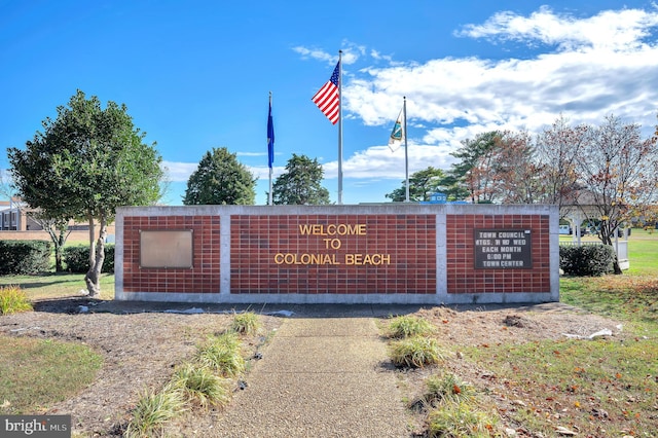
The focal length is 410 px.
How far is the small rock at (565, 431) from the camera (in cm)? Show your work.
Edges: (556, 427), (576, 435)
Physical size ≈ 21.4 cm
Size in the image = √((576 - 556)² + (435 - 427)²) = 22 px
Distance = focal length · physical size / size in the image = 410 · 21.4 / 22 = 398.8 cm
